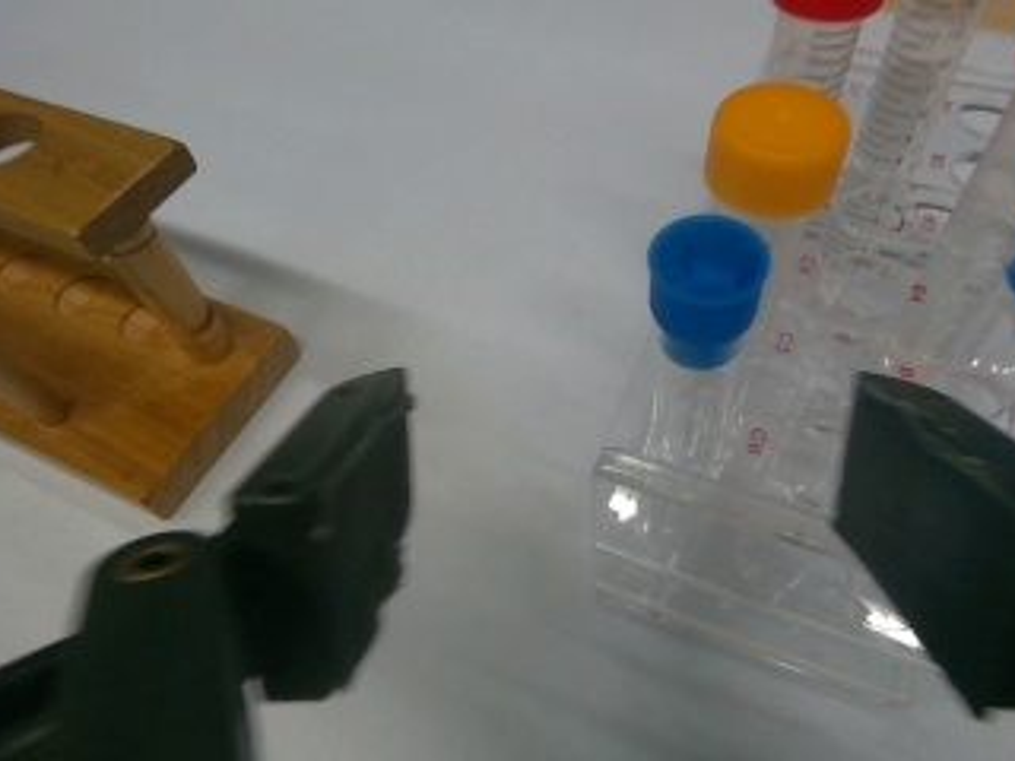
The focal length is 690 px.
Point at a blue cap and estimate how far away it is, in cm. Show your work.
Position in the image: (705, 255)
Opposite edges: (708, 217), (708, 366)
Apparent size = 366 - 217 = 149 px
Physical size ≈ 2.2 cm
Depth = focal length × physical size / apparent size = 690 × 2.2 / 149 = 10.2 cm
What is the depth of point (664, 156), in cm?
28.7
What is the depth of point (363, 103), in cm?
31.9
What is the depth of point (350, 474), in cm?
7.3
